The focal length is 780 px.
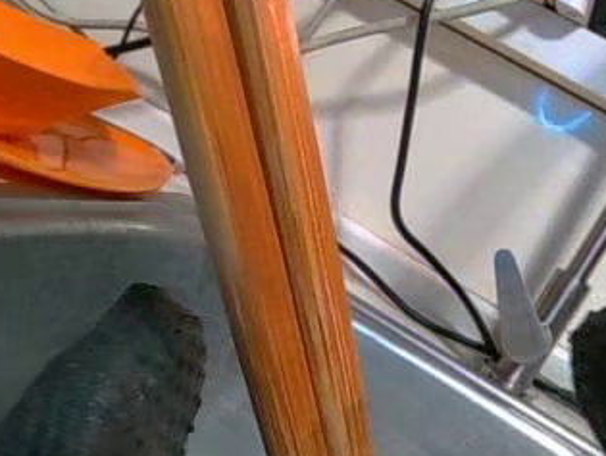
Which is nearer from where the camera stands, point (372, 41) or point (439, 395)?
point (439, 395)

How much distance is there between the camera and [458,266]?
0.591 meters

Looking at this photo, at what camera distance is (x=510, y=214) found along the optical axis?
576mm

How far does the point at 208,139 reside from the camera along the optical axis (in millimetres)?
87

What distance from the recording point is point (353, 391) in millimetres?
105

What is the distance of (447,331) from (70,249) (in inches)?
11.19

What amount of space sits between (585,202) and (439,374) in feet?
0.579

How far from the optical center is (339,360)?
0.102m

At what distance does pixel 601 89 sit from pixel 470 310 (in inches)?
7.06

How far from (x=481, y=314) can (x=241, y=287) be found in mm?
499

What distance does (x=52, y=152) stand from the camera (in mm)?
470

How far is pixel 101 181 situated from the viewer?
1.472 ft

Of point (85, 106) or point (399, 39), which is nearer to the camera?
point (85, 106)

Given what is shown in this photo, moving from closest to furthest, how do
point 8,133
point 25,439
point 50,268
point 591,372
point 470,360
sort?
1. point 25,439
2. point 591,372
3. point 50,268
4. point 8,133
5. point 470,360

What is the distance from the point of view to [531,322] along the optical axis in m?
0.476

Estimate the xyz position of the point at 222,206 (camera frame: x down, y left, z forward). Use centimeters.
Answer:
(-0.2, 0.9, 9.0)

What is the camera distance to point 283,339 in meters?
0.096

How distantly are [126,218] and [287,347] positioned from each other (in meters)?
0.365

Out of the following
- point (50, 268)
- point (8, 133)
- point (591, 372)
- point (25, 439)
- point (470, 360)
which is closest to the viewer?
point (25, 439)

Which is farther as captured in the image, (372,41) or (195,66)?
(372,41)

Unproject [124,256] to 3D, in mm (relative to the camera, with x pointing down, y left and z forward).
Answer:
(17, 103, 451)

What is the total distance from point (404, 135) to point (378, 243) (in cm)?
11.5

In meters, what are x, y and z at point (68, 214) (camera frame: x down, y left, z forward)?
(-0.006, 0.120, 0.401)
